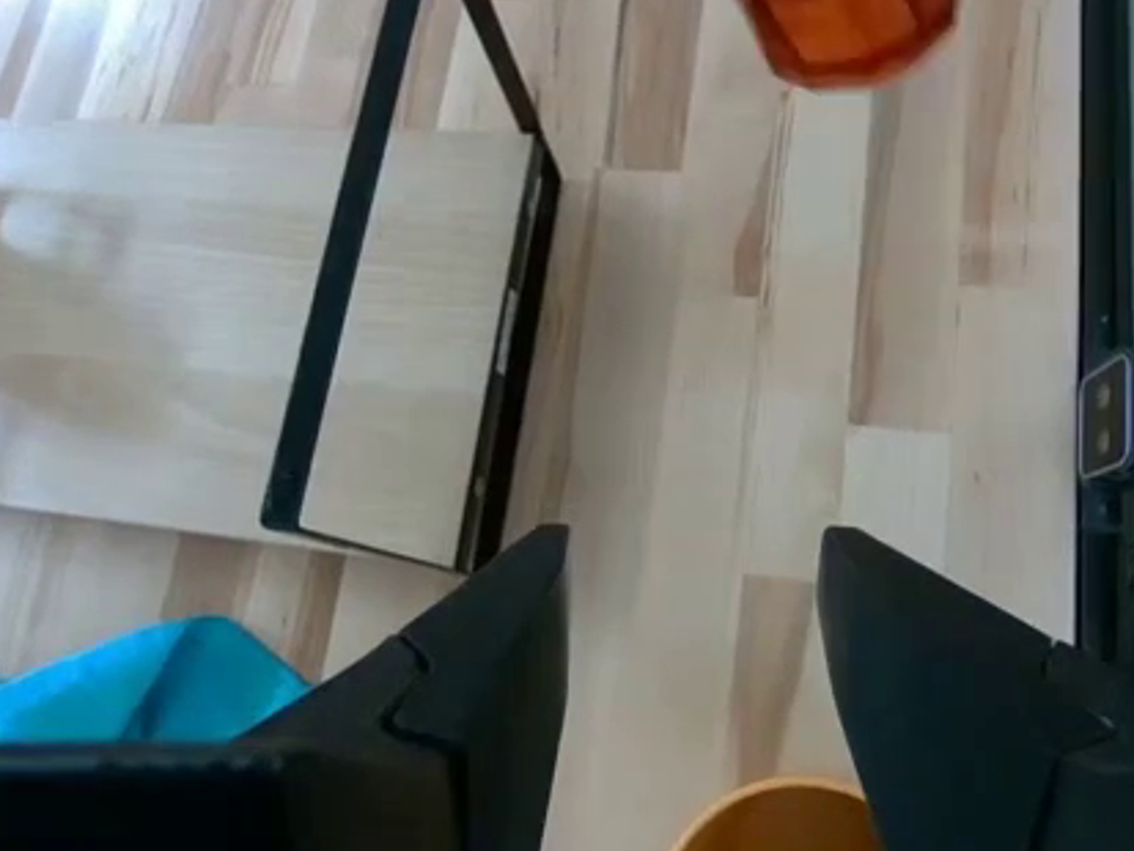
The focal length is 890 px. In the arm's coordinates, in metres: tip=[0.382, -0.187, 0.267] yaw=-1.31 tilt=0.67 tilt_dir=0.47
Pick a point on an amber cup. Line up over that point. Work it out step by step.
Amber cup: at (781, 846)
Spot straight below the gripper: (766, 661)
Error right in the picture ≈ 0.003 m
Error up in the picture ≈ -0.067 m
Picture right, in the arm's axes = (cos(yaw), sin(yaw)) = (cos(-1.31), sin(-1.31)) = (0.258, -0.966)
Picture up, in the arm's axes = (-sin(yaw), cos(yaw)) = (0.966, 0.258)
Move = error right · picture right + error up · picture up = 0.003 · (0.258, -0.966) + (-0.067) · (0.966, 0.258) = (-0.064, -0.020) m
Target = tip + move = (0.382, -0.187) + (-0.064, -0.020) = (0.318, -0.207) m
Distance to move = √((-0.064)² + (-0.020)²) = 0.067 m
Lined up before moving (within 0.02 m)? 0.067 ≥ 0.02, so no
